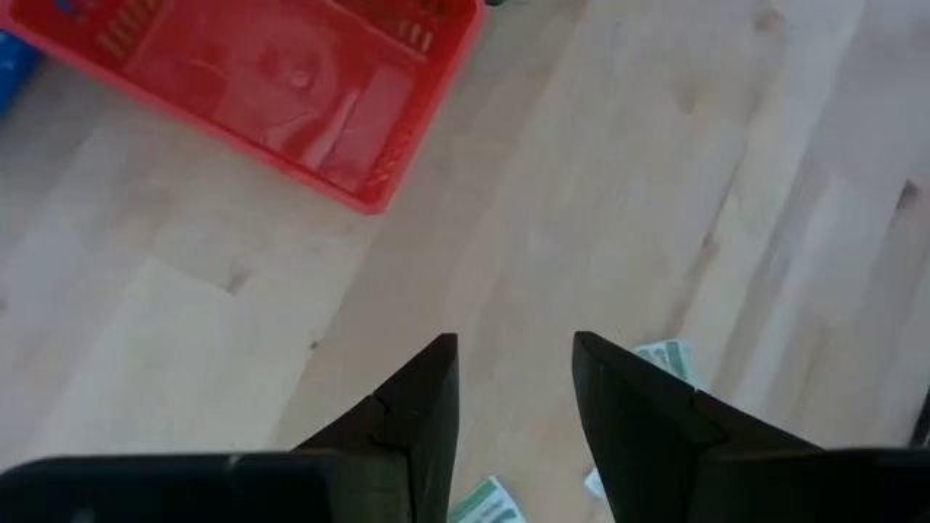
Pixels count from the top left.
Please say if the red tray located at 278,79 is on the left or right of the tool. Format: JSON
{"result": "left"}
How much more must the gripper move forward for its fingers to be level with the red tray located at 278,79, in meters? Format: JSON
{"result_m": 0.160}
